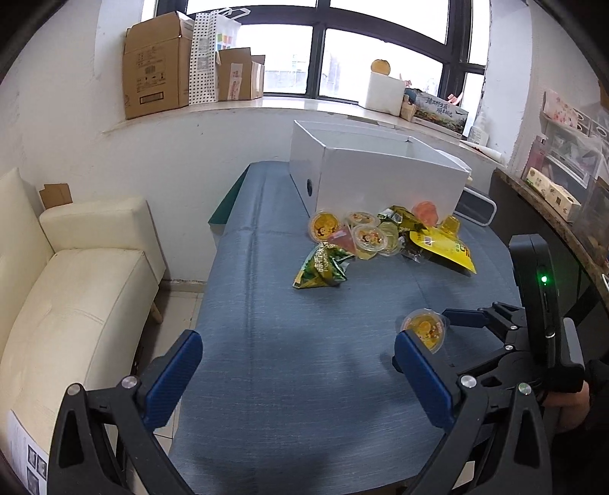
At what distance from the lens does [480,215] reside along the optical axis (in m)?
0.410

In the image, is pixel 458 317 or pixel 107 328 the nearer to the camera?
pixel 458 317

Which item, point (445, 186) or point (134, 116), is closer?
point (445, 186)

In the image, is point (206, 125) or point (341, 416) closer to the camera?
point (341, 416)

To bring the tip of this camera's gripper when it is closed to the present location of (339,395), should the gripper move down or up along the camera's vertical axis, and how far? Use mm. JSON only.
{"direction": "down", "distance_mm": 75}

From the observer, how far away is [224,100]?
2.193ft

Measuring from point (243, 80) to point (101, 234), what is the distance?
2.399 feet

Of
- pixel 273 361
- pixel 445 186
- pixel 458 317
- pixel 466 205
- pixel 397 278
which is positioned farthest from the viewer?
pixel 466 205

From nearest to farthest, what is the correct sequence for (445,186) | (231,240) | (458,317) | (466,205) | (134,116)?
(458,317) → (231,240) → (445,186) → (466,205) → (134,116)

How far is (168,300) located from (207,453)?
36.75 inches

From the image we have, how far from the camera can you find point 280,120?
519mm

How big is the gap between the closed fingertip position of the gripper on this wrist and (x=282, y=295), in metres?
0.113

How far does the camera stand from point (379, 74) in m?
0.684

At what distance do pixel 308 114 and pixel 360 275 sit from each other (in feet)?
1.523

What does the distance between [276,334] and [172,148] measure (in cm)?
61.4

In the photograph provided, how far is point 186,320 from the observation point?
85.0cm

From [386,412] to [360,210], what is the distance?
0.270 meters

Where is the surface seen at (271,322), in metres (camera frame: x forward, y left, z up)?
(0.217, 0.028, -0.056)

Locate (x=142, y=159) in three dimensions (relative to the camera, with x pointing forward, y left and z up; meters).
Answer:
(0.537, 0.478, 0.314)

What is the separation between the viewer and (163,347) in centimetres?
74.4

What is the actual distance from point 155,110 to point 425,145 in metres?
0.835

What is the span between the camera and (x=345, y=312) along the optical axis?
233 millimetres

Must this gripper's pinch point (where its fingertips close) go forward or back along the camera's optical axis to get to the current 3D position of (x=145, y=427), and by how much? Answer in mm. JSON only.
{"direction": "back", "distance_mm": 86}

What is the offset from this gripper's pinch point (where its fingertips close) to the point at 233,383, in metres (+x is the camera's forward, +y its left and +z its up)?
(0.038, 0.055, -0.064)

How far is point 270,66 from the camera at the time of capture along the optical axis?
801 millimetres

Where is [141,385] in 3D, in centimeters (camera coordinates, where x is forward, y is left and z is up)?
(6.1, 5.7, -4.4)

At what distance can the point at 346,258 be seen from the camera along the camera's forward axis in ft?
0.845
